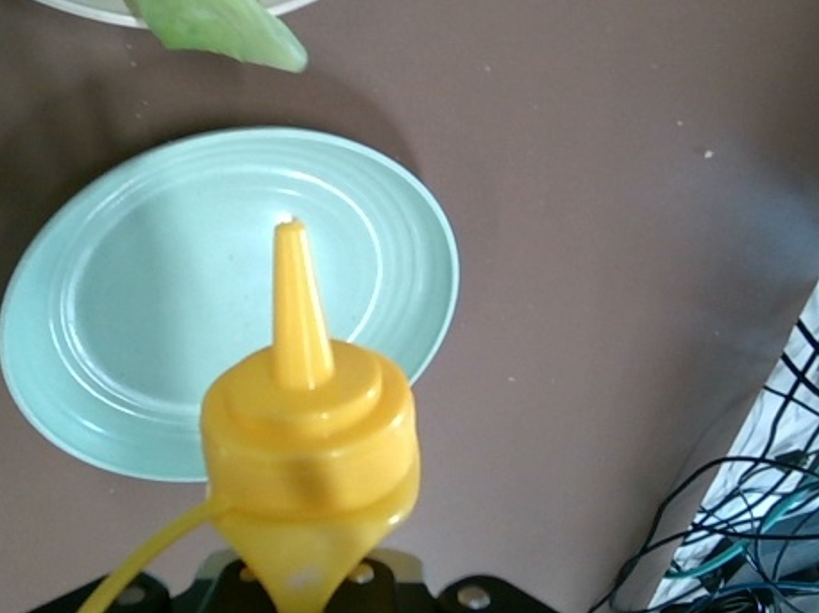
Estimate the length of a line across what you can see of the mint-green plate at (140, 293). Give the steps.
Actual span: about 18.9 cm
Edge pixels: (13, 392), (430, 194)
Span in the image = sqrt((430 - 13)^2 + (392 - 194)^2) = 462 px
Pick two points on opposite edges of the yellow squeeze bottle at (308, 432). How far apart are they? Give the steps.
Actual span: about 6.1 cm
Edge pixels: (290, 222), (324, 609)
Span in the image = sqrt((324 - 290)^2 + (609 - 222)^2) = 388 px
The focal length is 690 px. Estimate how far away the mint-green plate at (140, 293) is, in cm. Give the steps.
Distance from the camera = focal length * actual span / span in the image = 690 * 18.9 / 462 = 28.2 cm
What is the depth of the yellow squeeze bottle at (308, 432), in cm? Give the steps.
Distance from the camera = focal length * actual span / span in the image = 690 * 6.1 / 388 = 10.8 cm
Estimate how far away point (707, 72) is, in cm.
34.3
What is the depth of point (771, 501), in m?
0.804
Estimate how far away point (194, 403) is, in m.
0.347
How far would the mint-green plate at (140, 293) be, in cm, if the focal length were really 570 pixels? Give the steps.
Distance from the camera = focal length * actual span / span in the image = 570 * 18.9 / 462 = 23.3 cm
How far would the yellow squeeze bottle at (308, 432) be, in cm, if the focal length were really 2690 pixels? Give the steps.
Distance from the camera = focal length * actual span / span in the image = 2690 * 6.1 / 388 = 42.3 cm
